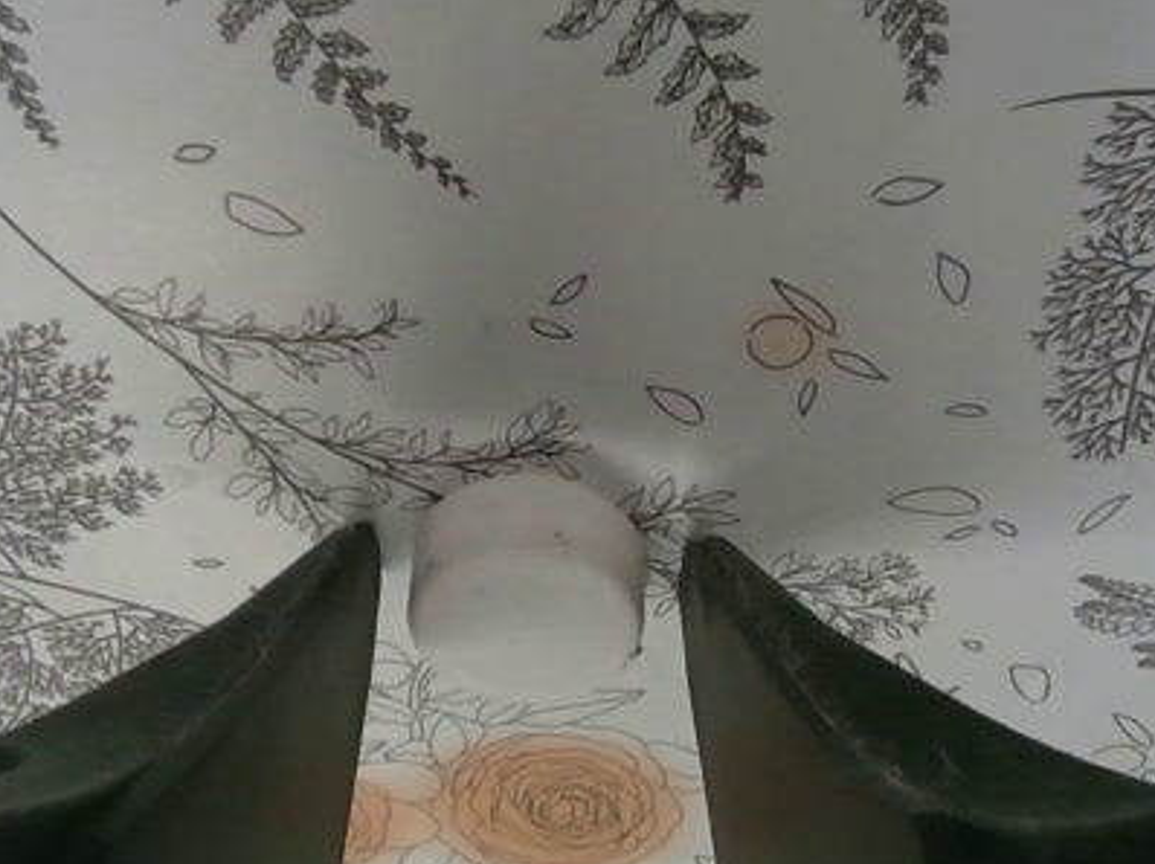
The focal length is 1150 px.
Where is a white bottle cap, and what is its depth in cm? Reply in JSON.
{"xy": [526, 572], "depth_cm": 13.8}
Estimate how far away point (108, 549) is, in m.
0.152
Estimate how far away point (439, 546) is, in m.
0.142
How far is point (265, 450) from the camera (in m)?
0.141
